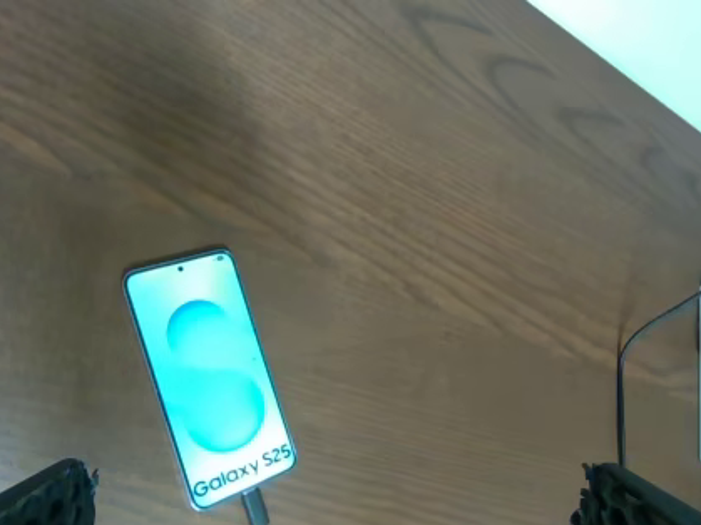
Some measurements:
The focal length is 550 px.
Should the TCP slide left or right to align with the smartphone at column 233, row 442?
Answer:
left
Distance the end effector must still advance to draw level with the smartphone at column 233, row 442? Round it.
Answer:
~19 cm
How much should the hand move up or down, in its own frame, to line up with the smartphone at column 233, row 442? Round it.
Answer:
down by 15 cm
